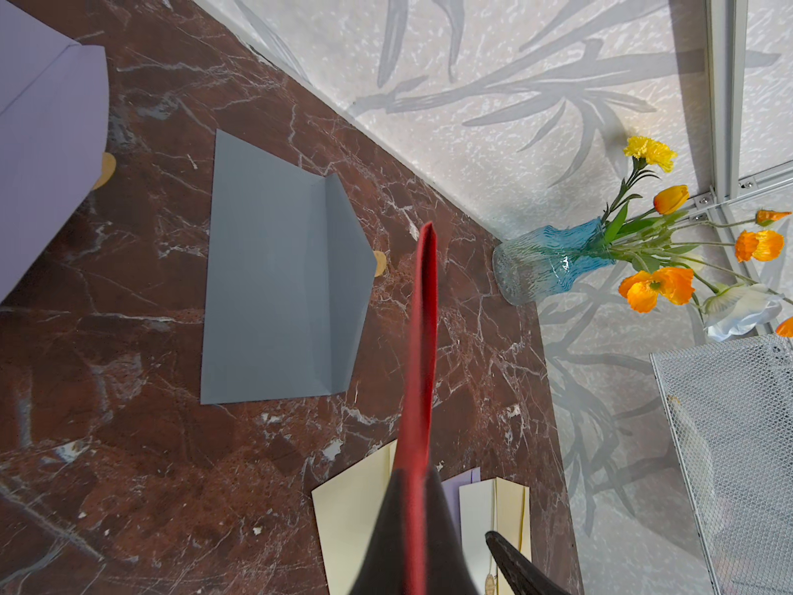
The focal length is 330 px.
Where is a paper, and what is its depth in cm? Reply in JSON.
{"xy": [290, 277], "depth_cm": 31.4}
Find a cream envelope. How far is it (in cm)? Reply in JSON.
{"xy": [346, 499], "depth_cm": 29.9}
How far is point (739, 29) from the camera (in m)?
0.36
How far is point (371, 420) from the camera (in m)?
0.35
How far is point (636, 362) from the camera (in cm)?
71.3
